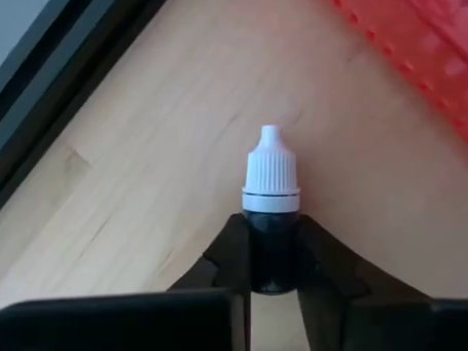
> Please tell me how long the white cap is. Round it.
Approx. 2 cm.
